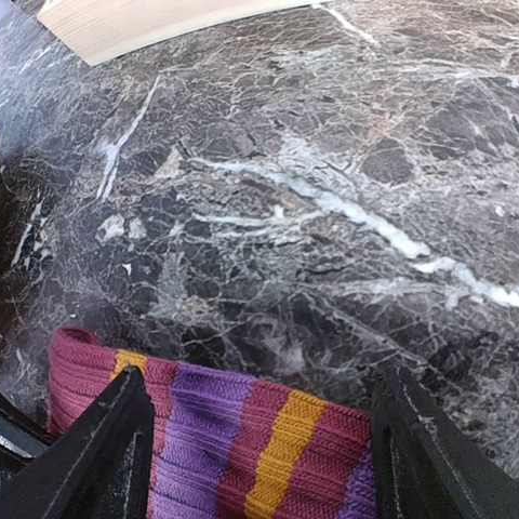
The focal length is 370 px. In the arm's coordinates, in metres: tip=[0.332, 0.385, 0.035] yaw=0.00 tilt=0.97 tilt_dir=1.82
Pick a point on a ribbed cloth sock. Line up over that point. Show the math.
Ribbed cloth sock: at (249, 448)
Where the gripper would land: (280, 390)
Gap right in the picture ≈ -0.008 m
Gap up in the picture ≈ -0.016 m
Picture right, in the arm's axes = (cos(yaw), sin(yaw)) = (cos(0.00), sin(0.00)) = (1.000, 0.000)
Picture up, in the arm's axes = (-sin(yaw), cos(yaw)) = (0.000, 1.000)
Move = gap right × picture right + gap up × picture up = -0.008 × (1.000, 0.000) + (-0.016) × (0.000, 1.000) = (-0.008, -0.016) m
Goal = tip + move = (0.332, 0.385) + (-0.008, -0.016) = (0.324, 0.369) m
Distance to move = √((-0.008)² + (-0.016)²) = 0.018 m
Already lined up (within 0.02 m)? 0.018 < 0.02, so yes
